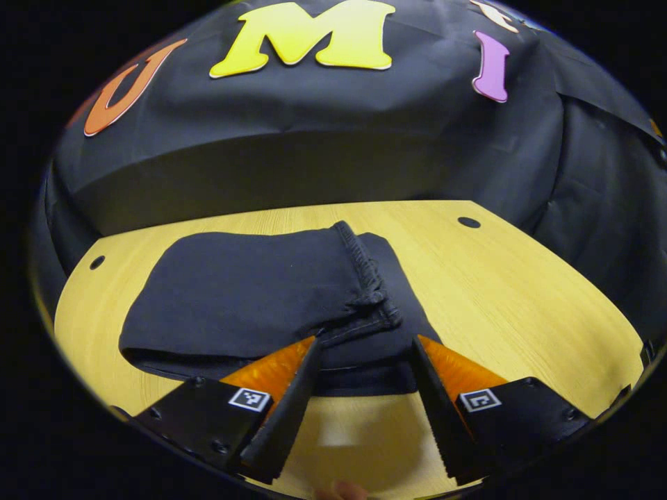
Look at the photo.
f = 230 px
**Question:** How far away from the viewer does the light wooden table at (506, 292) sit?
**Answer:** About 215 millimeters

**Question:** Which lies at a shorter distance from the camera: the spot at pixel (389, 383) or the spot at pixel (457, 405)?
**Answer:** The spot at pixel (457, 405)

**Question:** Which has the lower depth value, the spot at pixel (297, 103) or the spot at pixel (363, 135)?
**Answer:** The spot at pixel (297, 103)

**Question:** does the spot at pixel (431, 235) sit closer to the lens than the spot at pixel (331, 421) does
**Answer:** No

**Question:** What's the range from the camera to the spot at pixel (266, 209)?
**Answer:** About 434 millimeters

